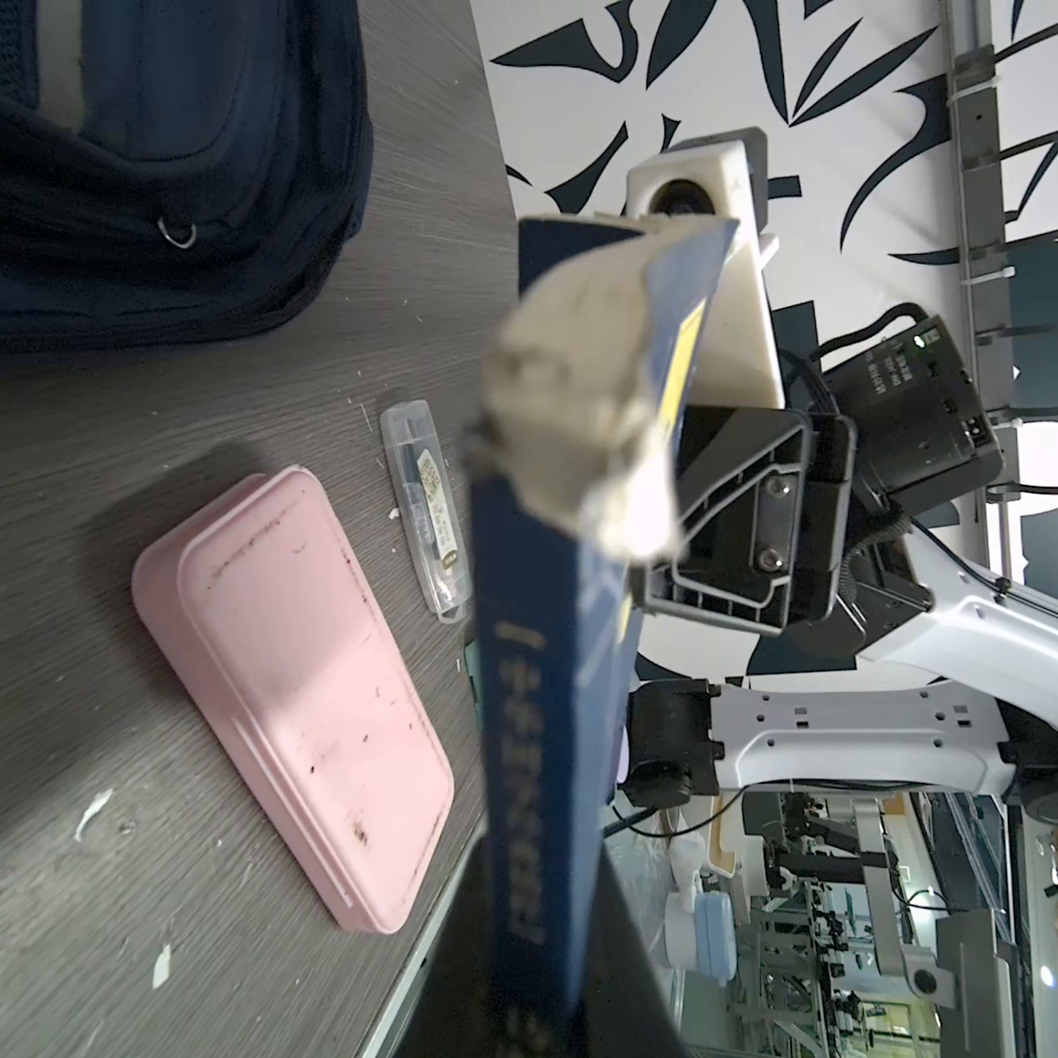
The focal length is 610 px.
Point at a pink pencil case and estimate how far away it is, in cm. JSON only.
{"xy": [250, 591], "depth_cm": 23.3}
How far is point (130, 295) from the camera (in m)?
0.179
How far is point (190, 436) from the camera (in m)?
0.252
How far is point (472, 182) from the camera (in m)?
0.588
